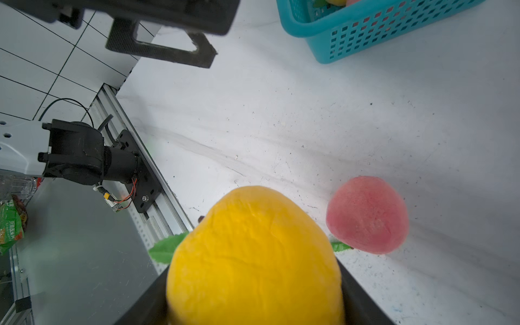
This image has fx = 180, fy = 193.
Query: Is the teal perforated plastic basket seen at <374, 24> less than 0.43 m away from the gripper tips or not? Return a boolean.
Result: True
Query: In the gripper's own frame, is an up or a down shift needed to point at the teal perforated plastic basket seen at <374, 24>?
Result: Up
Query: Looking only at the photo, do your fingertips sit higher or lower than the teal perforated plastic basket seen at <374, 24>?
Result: Lower
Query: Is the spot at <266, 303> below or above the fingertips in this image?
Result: Below
